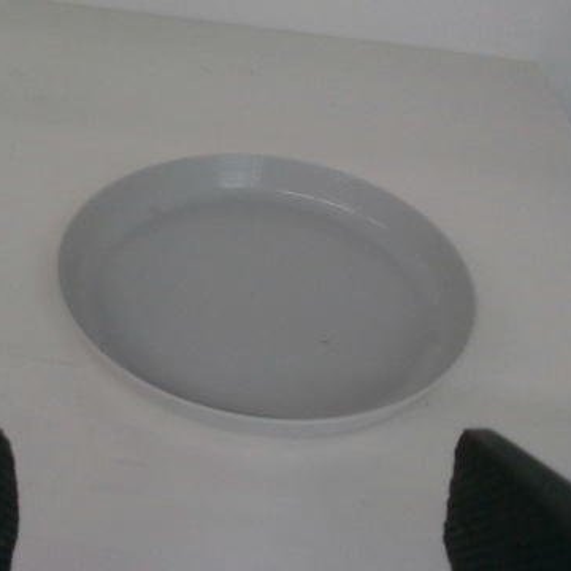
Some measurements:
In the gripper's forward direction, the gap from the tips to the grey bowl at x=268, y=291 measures 208mm.
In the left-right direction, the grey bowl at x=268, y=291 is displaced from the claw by 26mm to the right.
